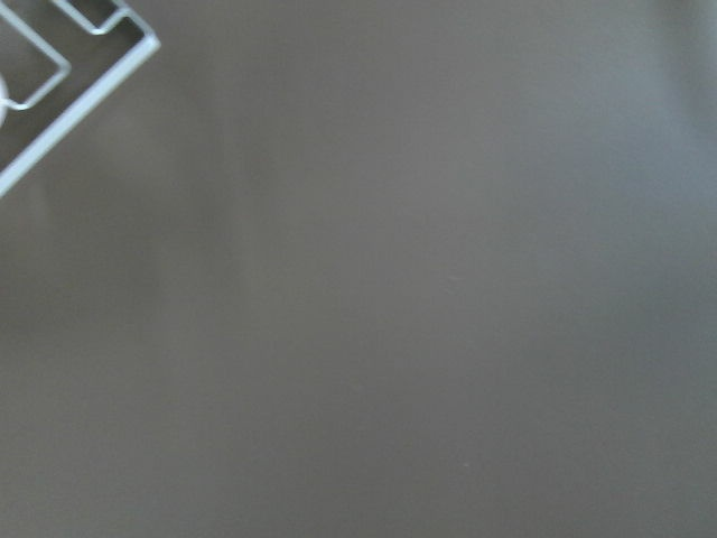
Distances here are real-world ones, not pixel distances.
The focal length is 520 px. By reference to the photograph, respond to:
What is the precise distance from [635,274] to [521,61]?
0.159 m

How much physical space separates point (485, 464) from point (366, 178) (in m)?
0.186

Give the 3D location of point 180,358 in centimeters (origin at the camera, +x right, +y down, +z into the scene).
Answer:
(-9.4, 4.5, 27.6)

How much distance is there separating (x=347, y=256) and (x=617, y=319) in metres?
0.181

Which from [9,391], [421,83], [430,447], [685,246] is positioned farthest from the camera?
[685,246]

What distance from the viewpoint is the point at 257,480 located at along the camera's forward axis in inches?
10.91

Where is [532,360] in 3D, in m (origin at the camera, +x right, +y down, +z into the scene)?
(0.108, 0.055, 0.324)

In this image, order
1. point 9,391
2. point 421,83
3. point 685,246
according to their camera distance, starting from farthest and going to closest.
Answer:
1. point 685,246
2. point 421,83
3. point 9,391

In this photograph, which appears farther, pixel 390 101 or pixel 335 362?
pixel 390 101

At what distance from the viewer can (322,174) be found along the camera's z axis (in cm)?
31.1

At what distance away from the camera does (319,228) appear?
30.6 cm

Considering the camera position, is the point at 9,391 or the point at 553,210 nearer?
the point at 9,391

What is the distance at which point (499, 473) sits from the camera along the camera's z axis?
1.028 feet

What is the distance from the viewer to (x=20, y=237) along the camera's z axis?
0.888ft

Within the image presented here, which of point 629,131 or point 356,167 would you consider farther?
point 629,131

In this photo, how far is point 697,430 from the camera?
0.338m

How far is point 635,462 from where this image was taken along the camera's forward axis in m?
0.333

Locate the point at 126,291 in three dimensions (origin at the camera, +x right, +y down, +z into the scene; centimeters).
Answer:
(-12.3, 1.0, 27.5)

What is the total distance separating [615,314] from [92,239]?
317 mm

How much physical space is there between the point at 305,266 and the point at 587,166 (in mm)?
199

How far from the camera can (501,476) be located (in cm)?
31.3

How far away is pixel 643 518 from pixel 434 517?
138 mm

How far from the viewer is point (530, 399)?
0.321m
